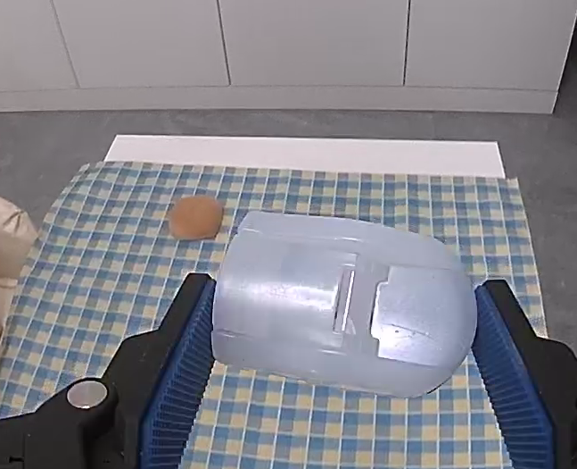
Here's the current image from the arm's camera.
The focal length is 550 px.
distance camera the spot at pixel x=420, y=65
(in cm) Roughly 135.3 cm from the viewpoint.
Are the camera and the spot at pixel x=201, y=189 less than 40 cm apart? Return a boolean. False
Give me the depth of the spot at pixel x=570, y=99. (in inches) Close to 57.5 in.
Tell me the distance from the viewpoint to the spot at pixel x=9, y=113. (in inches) 63.8 in or so.
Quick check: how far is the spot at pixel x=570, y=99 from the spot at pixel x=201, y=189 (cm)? About 126.7 cm.
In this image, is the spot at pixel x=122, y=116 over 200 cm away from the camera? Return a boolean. False
